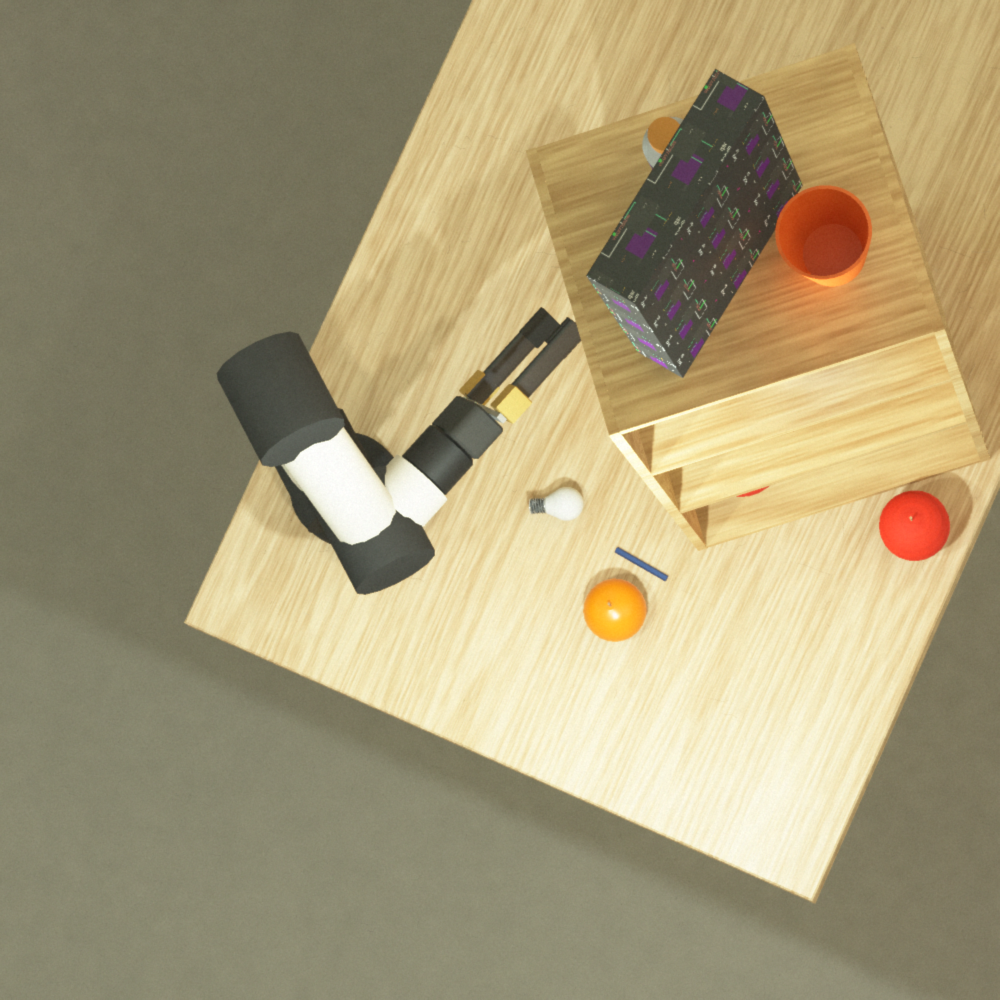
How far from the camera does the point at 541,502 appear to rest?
4241mm

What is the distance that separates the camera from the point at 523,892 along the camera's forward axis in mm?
5036

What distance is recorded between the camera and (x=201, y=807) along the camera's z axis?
201.88 inches

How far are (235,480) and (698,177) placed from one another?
1.869 metres

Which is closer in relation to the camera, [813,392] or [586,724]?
[813,392]

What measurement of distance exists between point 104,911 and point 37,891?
3.51 inches

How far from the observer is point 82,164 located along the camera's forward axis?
17.434 ft

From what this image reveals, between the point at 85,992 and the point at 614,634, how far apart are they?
1.210 m

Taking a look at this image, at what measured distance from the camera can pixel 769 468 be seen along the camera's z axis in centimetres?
402.6

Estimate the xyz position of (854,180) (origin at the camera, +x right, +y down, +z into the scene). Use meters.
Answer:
(0.310, -0.279, 3.676)

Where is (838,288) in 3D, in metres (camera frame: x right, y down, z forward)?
(0.295, -0.184, 3.661)

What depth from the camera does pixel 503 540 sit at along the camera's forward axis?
426.5 centimetres

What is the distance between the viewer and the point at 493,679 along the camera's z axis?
166.90 inches

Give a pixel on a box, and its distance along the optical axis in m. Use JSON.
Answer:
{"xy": [697, 224], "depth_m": 3.442}

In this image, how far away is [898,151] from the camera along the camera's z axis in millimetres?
4266

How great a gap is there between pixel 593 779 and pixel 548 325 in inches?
17.96

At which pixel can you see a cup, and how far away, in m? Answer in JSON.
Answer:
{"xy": [824, 234], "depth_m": 3.668}

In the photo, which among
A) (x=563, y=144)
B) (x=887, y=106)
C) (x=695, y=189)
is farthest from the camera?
(x=887, y=106)

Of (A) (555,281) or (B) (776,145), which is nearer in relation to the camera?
(B) (776,145)
